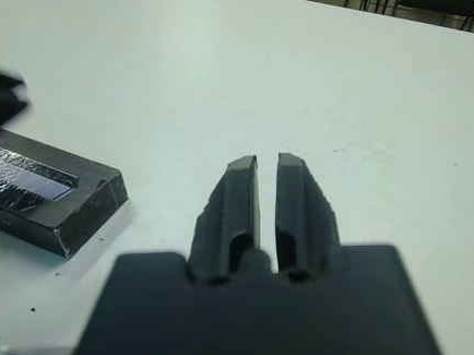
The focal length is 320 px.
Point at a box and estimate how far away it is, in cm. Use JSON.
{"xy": [49, 196], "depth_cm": 19.2}
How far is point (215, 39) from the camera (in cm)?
43.9
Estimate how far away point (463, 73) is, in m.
0.42
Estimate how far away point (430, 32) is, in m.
0.53
